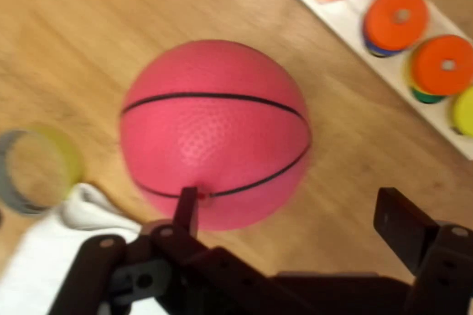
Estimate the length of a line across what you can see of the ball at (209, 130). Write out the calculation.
True size: about 10.3 cm
Endpoints: (131, 85), (298, 182)
Apparent size = sqrt((298 - 131)^2 + (182 - 85)^2) = 193 px
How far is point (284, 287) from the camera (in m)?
0.081
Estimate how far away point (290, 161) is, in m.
0.172
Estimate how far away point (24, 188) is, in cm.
33.6
